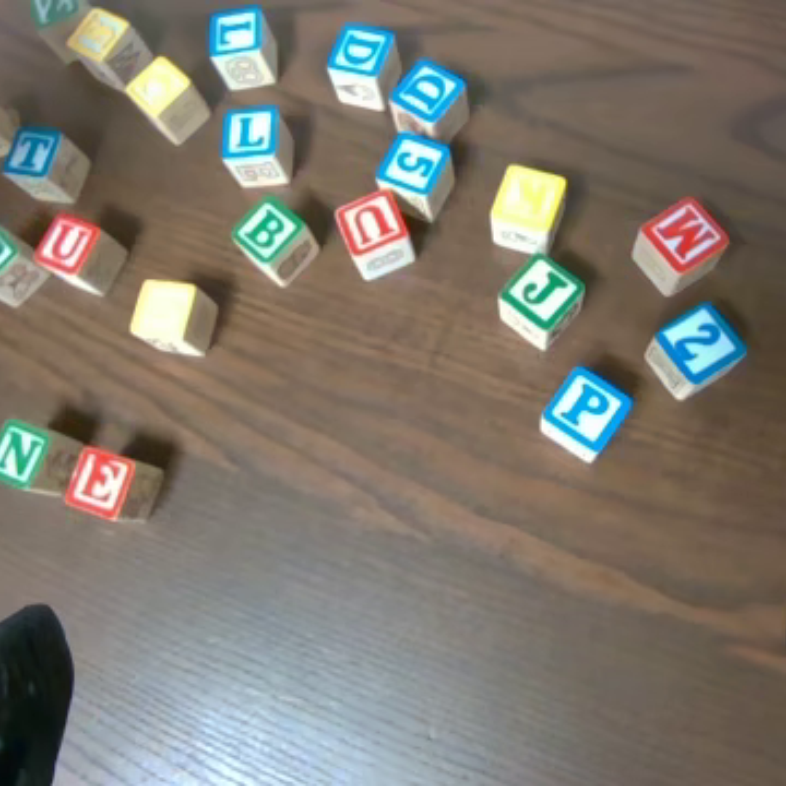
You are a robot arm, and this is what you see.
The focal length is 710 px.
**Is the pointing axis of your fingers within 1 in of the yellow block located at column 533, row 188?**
no

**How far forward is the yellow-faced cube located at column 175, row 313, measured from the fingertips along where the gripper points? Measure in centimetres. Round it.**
The yellow-faced cube located at column 175, row 313 is 27 cm ahead.

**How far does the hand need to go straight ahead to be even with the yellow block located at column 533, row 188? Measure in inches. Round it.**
The yellow block located at column 533, row 188 is 11 in ahead.

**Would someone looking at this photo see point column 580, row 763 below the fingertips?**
Yes.

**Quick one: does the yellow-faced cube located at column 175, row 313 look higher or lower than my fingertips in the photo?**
The yellow-faced cube located at column 175, row 313 is higher in the photo.

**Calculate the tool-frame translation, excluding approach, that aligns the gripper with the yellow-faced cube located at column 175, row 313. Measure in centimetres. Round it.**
It's 12 cm left and 4 cm down.

